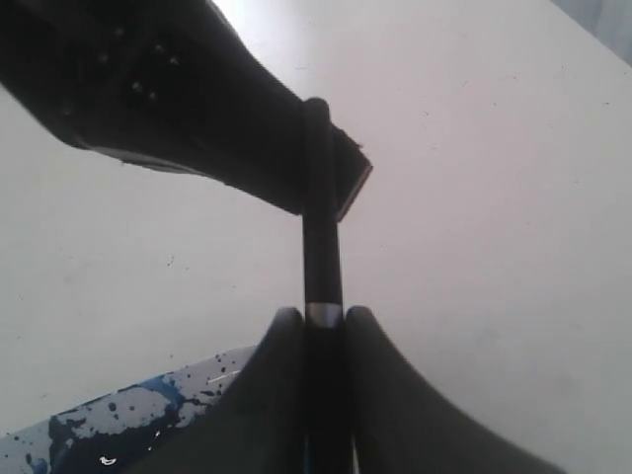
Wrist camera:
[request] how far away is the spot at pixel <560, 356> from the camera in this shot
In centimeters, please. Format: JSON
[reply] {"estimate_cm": 29.8}
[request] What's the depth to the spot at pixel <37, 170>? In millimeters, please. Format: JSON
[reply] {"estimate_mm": 475}
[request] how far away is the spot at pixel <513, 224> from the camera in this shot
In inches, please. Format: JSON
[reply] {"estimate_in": 14.3}
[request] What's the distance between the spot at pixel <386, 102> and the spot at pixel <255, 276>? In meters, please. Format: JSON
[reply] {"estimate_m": 0.222}
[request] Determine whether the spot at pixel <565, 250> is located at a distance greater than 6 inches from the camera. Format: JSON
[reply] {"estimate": true}
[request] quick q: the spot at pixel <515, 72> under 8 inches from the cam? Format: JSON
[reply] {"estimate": false}
